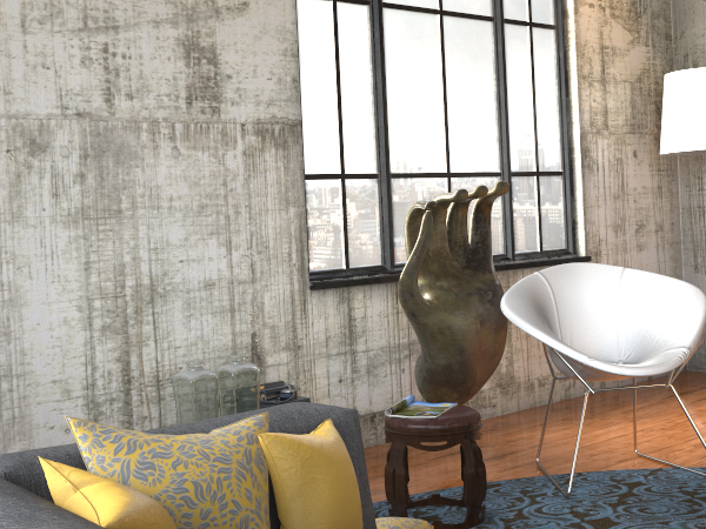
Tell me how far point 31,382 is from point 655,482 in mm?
2939

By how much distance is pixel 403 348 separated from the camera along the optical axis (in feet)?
20.4

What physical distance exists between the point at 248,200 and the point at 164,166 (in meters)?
0.53

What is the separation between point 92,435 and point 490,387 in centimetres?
477

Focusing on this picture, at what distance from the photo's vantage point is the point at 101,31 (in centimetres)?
492

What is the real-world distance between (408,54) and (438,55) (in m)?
0.26

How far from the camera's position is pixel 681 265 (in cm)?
822

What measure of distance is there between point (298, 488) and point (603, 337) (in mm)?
3379

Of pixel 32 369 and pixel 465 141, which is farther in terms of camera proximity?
pixel 465 141

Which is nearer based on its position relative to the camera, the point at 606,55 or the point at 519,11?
the point at 519,11

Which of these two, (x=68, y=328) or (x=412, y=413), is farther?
(x=68, y=328)

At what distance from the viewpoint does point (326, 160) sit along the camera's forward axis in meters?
5.98

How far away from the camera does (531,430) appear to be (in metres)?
6.29

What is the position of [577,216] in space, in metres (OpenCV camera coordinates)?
(1.60, -0.34, 7.44)

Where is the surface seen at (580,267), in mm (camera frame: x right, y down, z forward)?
(1193, 14, 5485)

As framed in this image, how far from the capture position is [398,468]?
14.4 ft

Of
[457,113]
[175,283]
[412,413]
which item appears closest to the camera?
[412,413]

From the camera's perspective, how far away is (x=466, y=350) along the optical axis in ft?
18.5

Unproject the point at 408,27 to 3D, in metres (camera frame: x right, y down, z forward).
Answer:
(0.35, -1.47, 6.41)

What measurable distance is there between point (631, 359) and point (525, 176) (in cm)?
213

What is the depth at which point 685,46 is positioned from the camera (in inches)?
318

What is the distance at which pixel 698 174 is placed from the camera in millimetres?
8073

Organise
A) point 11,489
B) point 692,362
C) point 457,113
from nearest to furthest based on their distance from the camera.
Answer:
1. point 11,489
2. point 457,113
3. point 692,362
